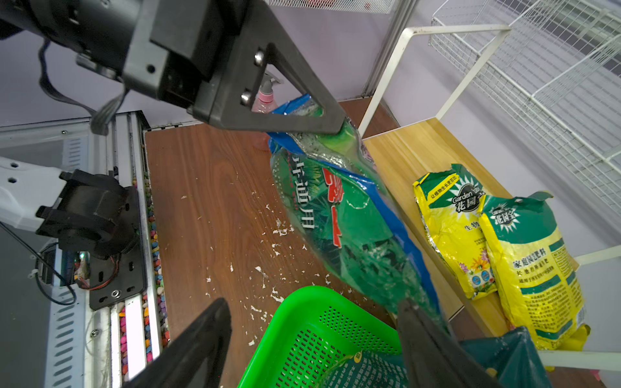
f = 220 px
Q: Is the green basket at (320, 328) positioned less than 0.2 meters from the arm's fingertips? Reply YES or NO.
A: NO.
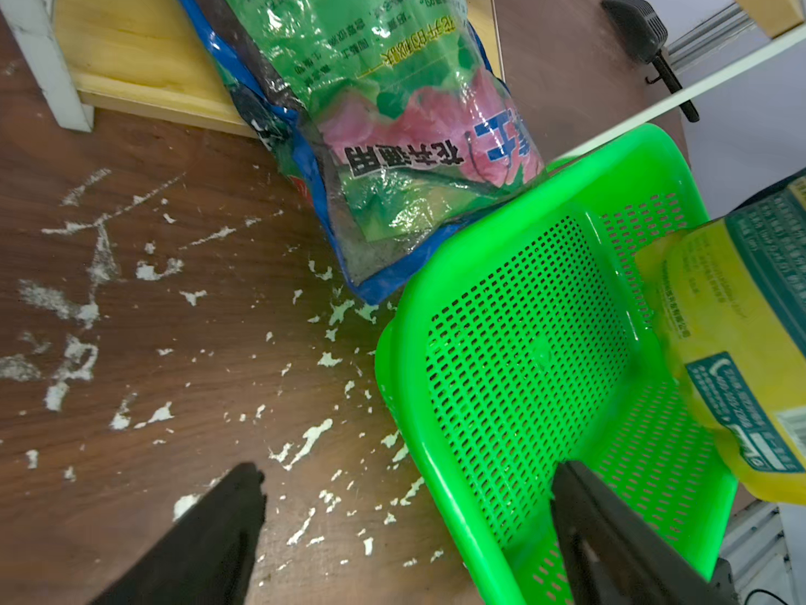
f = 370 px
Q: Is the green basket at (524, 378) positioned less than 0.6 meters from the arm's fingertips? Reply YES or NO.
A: YES.
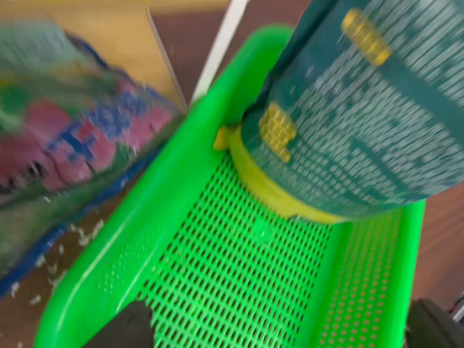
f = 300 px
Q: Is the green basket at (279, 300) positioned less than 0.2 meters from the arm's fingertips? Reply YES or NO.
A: NO.
